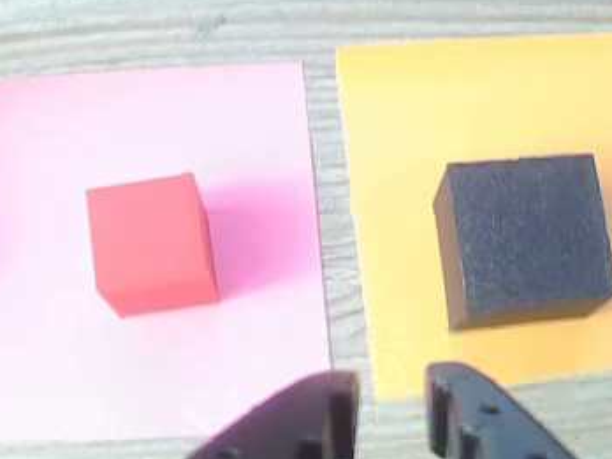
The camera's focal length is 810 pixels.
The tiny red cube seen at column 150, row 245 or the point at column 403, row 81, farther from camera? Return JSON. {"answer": "point at column 403, row 81"}
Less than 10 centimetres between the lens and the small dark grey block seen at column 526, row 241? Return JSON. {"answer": false}
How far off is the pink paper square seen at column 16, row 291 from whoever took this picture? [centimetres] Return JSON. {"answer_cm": 30.3}
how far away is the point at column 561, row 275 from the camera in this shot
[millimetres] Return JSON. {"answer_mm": 268}
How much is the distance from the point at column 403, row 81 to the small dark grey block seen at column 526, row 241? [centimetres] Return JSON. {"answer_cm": 9.2}
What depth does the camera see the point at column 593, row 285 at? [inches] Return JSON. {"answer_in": 10.5}
